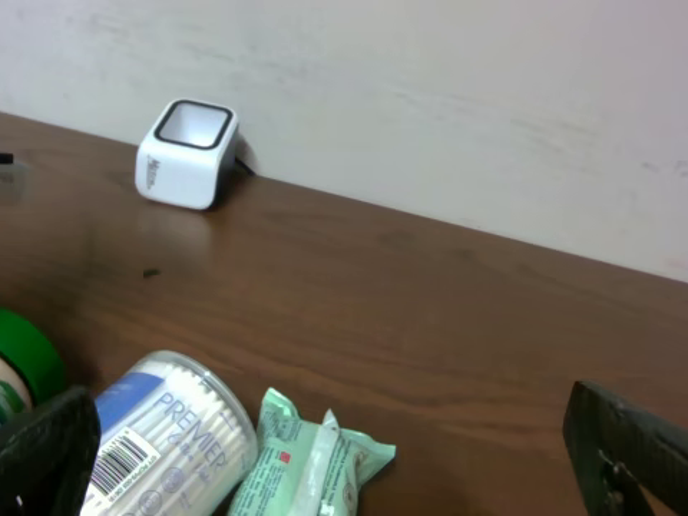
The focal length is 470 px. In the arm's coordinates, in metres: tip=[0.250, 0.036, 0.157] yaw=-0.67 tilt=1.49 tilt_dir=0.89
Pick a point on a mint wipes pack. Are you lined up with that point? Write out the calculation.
Mint wipes pack: pixel (321, 459)
Going straight down, the gripper lands: below the picture
Offset right in the picture ≈ 0.021 m
Offset up in the picture ≈ 0.094 m
Picture right, in the arm's axes = (cos(yaw), sin(yaw)) = (cos(-0.67), sin(-0.67)) = (0.784, -0.621)
Picture up, in the arm's axes = (-sin(yaw), cos(yaw)) = (0.621, 0.784)
Move = offset right * picture right + offset up * picture up = 0.021 * (0.784, -0.621) + 0.094 * (0.621, 0.784) = (0.075, 0.061) m
New position = tip + move = (0.250, 0.036) + (0.075, 0.061) = (0.325, 0.097) m
Length of the move = sqrt(0.075^2 + 0.061^2) = 0.097 m
Lined up (within 0.02 m)? 0.097 >= 0.02, so no
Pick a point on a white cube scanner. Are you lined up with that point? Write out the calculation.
White cube scanner: pixel (185, 158)
Going straight down, the gripper lands: below the picture
Offset right in the picture ≈ -0.133 m
Offset up in the picture ≈ 0.411 m
Picture right, in the arm's axes = (cos(yaw), sin(yaw)) = (cos(-0.67), sin(-0.67)) = (0.784, -0.621)
Picture up, in the arm's axes = (-sin(yaw), cos(yaw)) = (0.621, 0.784)
Move = offset right * picture right + offset up * picture up = -0.133 * (0.784, -0.621) + 0.411 * (0.621, 0.784) = (0.151, 0.405) m
New position = tip + move = (0.250, 0.036) + (0.151, 0.405) = (0.401, 0.441) m
Length of the move = sqrt(0.151^2 + 0.405^2) = 0.432 m
Lined up (within 0.02 m)? 0.432 >= 0.02, so no
